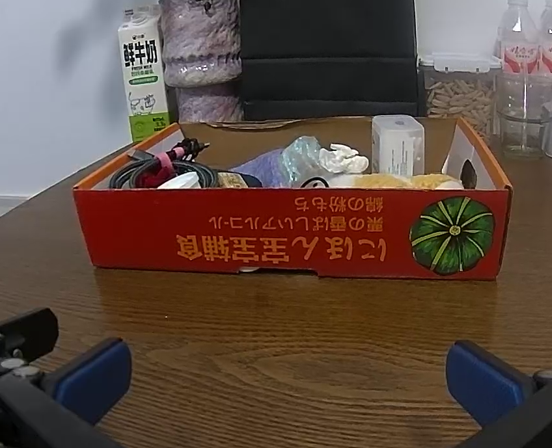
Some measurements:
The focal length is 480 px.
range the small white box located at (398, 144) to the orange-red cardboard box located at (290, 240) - 14.3cm
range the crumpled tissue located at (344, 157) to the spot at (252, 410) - 23.4cm
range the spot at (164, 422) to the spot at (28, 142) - 101.1cm
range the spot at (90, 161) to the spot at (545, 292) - 93.8cm
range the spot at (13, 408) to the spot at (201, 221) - 28.0cm
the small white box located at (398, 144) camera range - 41.0cm
